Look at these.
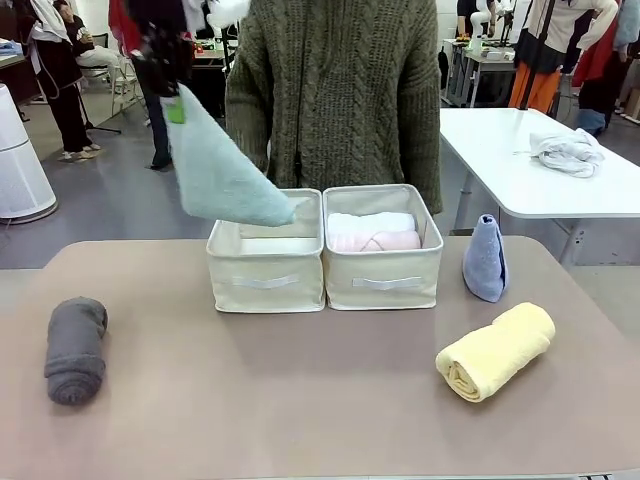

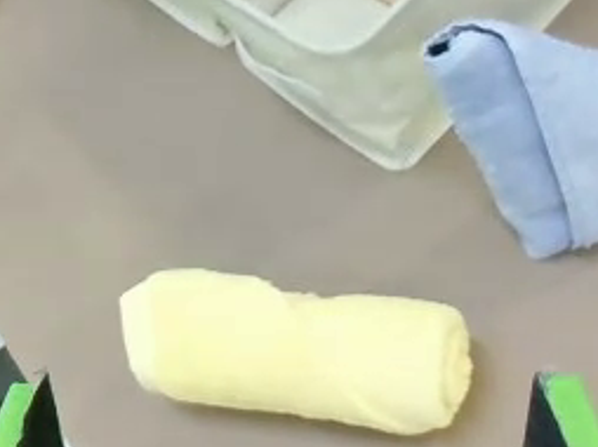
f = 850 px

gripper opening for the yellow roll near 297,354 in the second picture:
8 cm.
